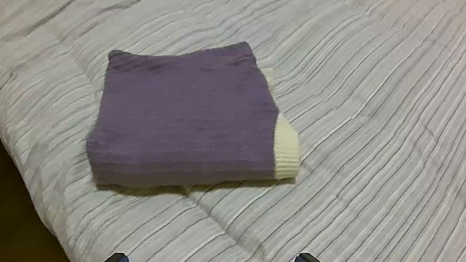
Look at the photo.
Not the length, the width: how wide is the dark cloth seen at (192, 119), in centimetres? Answer in a sentence.

Measured across, the dark cloth seen at (192, 119) comes to 24.1 centimeters.

Report the depth value at the dark cloth seen at (192, 119). Measure in centimetres. Answer in a sentence.

From the viewpoint of this photo, the dark cloth seen at (192, 119) is 44.1 centimeters away.

